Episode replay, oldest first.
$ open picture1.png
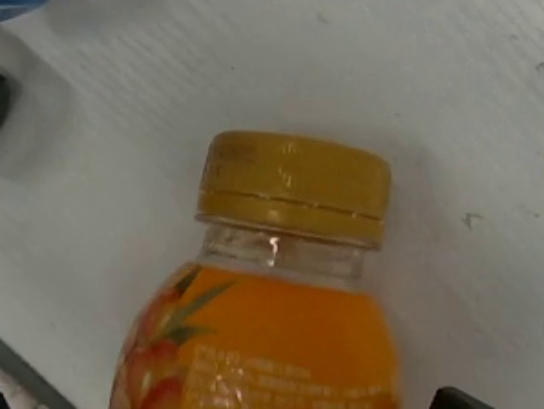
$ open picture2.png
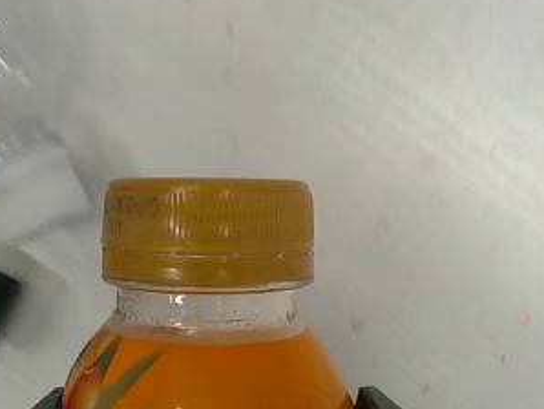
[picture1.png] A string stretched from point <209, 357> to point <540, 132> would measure 9 cm.
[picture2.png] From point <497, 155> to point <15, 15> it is 16 cm.
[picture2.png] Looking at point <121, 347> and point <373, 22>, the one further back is point <373, 22>.
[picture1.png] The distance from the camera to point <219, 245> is 15 cm.
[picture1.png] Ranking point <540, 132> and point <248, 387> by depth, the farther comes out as point <540, 132>.
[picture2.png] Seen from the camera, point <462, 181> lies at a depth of 24 cm.
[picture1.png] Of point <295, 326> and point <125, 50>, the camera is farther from point <125, 50>.
